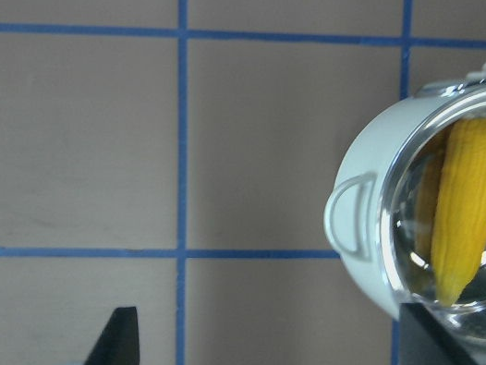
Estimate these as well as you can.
Prompt: TCP to the corn seen at (479, 143), side/vertical/depth components? Measure in inches. Digits only. Count right and down and forward as positive.
Response: 8.2, -2.0, 9.0

Prompt: Tell me the gap between the fingertips and the pot seen at (370, 224). Measure in inches. Digits only.
Response: 8.0

